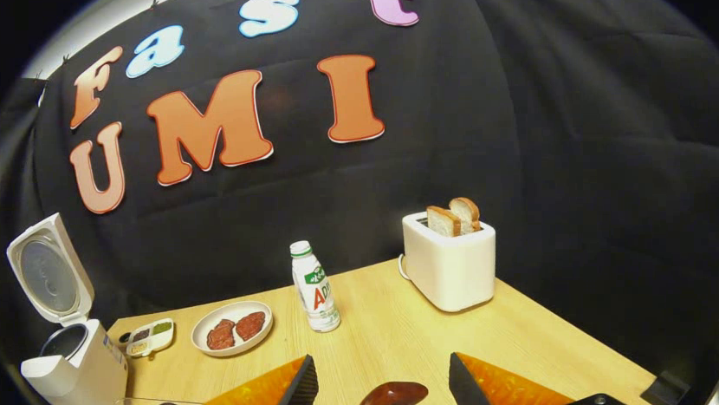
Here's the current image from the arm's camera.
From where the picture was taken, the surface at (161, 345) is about 451 millimeters away.
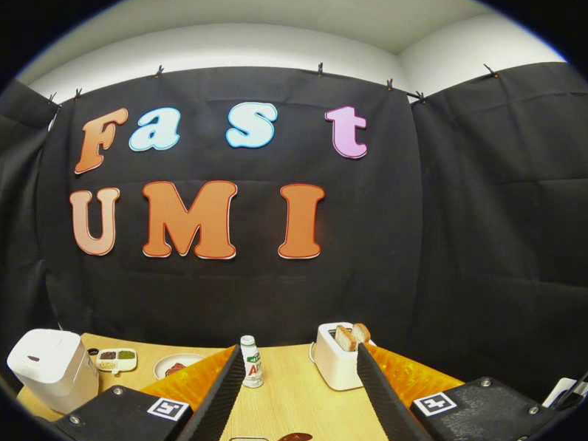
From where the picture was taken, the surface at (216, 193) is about 832 millimeters away.
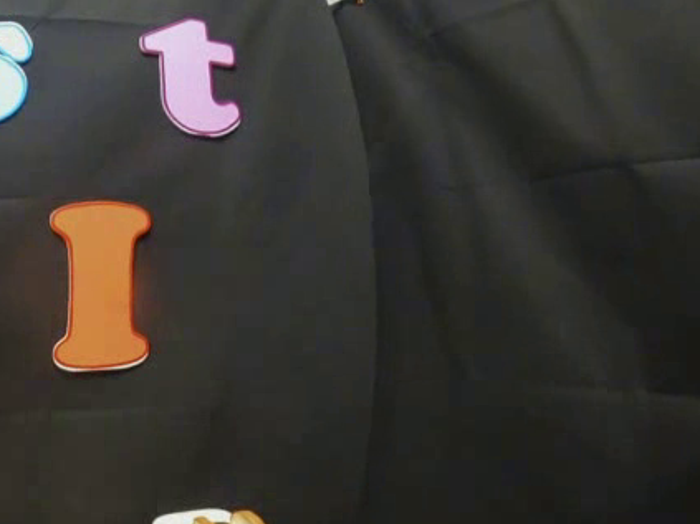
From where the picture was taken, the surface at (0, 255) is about 687 millimeters away.
